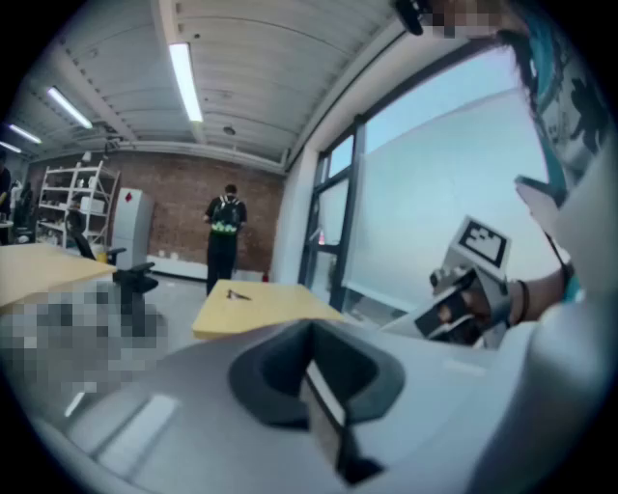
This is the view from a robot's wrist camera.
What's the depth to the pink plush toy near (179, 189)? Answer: I don't see the pink plush toy anywhere in the frame.
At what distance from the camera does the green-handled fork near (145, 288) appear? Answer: I can't find the green-handled fork in this picture.
